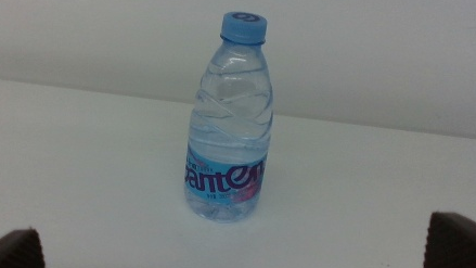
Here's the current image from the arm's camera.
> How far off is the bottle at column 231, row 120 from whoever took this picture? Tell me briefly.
Depth: 346 mm.
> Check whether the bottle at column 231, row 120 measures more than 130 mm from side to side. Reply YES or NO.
NO.
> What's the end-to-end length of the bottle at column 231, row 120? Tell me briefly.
I'd say 160 mm.
